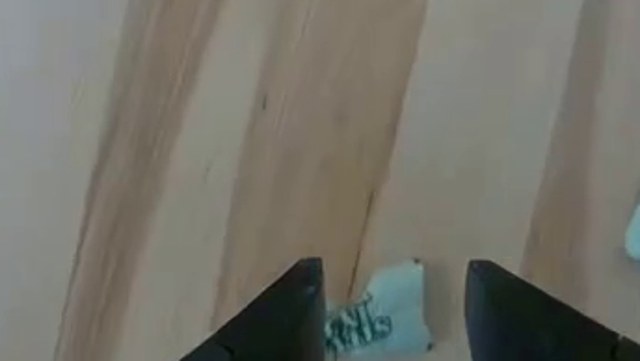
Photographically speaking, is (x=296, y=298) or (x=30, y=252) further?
(x=30, y=252)

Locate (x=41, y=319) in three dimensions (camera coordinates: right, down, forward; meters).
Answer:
(-0.085, 0.042, 0.187)

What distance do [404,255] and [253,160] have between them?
53 millimetres

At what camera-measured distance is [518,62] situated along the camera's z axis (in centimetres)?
17.3

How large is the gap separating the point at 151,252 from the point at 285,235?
41mm

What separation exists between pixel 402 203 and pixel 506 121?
0.039 m

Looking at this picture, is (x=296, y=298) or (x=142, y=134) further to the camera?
(x=142, y=134)

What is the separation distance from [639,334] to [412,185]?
0.266 ft

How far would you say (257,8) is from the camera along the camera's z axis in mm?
177

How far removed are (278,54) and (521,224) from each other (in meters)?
0.087

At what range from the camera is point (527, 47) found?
173 mm

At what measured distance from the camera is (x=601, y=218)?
0.174 meters

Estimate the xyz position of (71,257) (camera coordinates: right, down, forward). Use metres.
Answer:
(-0.075, 0.023, 0.185)

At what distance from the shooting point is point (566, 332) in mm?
75

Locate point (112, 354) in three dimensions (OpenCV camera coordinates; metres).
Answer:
(-0.063, 0.053, 0.186)

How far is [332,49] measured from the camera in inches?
6.95

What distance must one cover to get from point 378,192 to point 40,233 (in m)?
0.103

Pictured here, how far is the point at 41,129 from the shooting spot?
18.4 centimetres

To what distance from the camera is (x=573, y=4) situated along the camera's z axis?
0.171m

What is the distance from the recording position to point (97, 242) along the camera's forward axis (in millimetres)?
184

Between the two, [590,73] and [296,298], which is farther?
[590,73]
